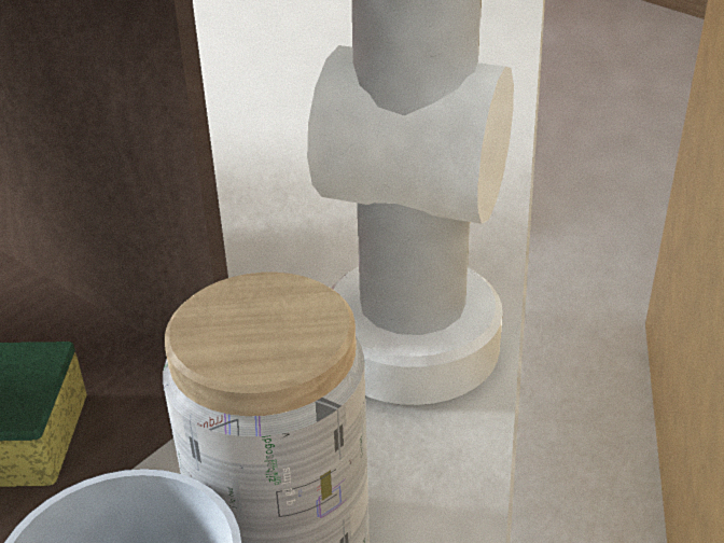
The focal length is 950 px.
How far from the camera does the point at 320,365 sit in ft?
1.113

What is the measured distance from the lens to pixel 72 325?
0.563 metres

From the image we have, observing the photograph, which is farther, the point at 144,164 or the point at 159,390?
the point at 159,390

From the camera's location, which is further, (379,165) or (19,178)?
(19,178)

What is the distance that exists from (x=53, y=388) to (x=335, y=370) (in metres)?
0.184

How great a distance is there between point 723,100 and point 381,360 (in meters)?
1.067

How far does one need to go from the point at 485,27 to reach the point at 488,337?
53.0 cm

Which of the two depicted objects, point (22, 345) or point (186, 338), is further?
point (22, 345)

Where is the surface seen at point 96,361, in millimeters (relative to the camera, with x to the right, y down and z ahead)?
(-148, 50, 536)

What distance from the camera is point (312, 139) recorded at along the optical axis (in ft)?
1.472

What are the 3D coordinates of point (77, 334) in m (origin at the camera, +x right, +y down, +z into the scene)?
(-0.164, 0.036, 0.556)

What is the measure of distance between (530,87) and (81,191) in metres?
0.453

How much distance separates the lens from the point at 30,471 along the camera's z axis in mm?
455

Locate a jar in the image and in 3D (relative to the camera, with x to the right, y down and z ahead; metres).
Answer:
[273,406], at (-0.031, 0.048, 0.336)

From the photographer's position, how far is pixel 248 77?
0.866 metres

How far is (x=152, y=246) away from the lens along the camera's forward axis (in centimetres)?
50.2

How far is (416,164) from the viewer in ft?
1.431

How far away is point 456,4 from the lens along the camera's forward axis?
16.10 inches
